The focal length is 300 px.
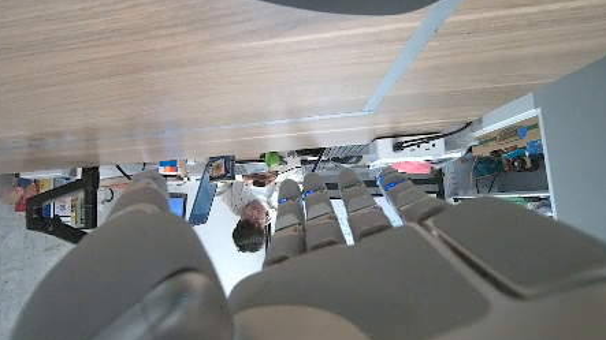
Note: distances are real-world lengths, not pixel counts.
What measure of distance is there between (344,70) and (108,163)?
0.677 meters

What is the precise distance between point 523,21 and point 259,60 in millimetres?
222

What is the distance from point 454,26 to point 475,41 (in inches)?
1.69

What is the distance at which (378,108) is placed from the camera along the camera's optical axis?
48.7 cm

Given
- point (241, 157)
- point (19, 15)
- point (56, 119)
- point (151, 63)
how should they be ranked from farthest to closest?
1. point (241, 157)
2. point (56, 119)
3. point (151, 63)
4. point (19, 15)

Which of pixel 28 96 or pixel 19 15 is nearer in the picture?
pixel 19 15

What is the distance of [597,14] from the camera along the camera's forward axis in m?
0.290

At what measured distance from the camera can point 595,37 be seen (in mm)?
332

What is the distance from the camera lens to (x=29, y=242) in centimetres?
112.9

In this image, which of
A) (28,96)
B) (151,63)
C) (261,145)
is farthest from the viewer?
(261,145)

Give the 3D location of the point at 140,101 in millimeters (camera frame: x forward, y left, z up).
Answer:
(351, 204, 79)

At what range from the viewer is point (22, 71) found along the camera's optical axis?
0.820 ft

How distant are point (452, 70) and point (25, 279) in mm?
1602

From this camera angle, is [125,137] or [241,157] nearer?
[125,137]

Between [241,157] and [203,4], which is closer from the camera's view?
[203,4]

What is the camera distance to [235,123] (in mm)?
489

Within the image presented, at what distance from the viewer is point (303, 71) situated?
32.6 cm

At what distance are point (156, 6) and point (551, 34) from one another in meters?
0.342

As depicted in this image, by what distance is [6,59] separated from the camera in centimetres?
22.7

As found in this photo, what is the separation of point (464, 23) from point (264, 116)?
0.273 metres

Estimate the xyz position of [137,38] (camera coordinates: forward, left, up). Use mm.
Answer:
(226, 134, 98)

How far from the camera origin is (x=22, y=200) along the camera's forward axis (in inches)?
38.40

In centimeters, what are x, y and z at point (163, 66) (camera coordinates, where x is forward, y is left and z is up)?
(27.5, 13.6, 9.2)
